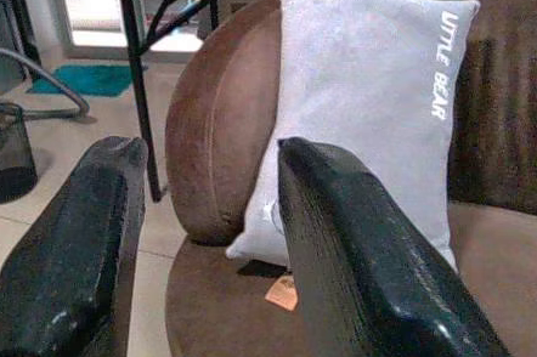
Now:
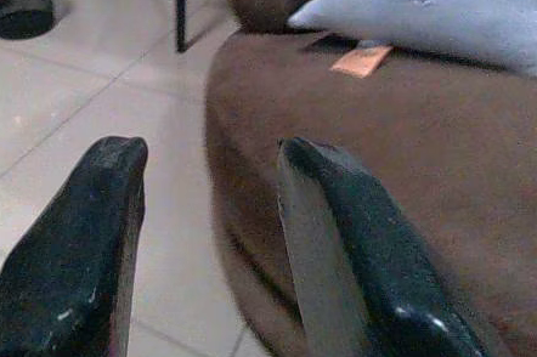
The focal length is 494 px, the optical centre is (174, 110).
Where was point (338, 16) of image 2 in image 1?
[263, 252]
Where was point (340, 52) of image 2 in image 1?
[271, 277]
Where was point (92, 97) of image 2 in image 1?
hidden
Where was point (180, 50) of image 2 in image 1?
[155, 199]
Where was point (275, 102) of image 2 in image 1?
[216, 342]
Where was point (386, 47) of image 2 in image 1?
hidden
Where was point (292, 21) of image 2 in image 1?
[226, 253]
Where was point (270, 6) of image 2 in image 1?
[208, 231]
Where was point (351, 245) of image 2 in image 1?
on the gripper
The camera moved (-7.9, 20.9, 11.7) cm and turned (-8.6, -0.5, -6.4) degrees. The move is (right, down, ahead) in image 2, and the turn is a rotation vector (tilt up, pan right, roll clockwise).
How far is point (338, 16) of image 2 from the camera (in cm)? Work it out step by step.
In image 1: (263, 252)
Lens distortion: small
Without the rotation = (263, 252) rotated by (8.6, 0.5, 6.4) degrees = (253, 184)
Disparity in y = 184 - 16 = 168 px
Pixels from centre = 184 - 110 = 74 px
Depth = (focal length * move down - pixels from centre * move ahead) / disparity = (494 * 20.9 - 74 * 11.7) / 168 = (10324.6 - 865.8) / 168 = 9458.8 / 168 = 56.3 cm
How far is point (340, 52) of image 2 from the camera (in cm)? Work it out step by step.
In image 1: (271, 277)
Lens distortion: small
Without the rotation = (271, 277) rotated by (8.6, 0.5, 6.4) degrees = (257, 208)
Disparity in y = 208 - 52 = 156 px
Pixels from centre = 208 - 110 = 98 px
Depth = (focal length * move down - pixels from centre * move ahead) / disparity = (494 * 20.9 - 98 * 11.7) / 156 = (10324.6 - 1146.6) / 156 = 9178 / 156 = 58.8 cm
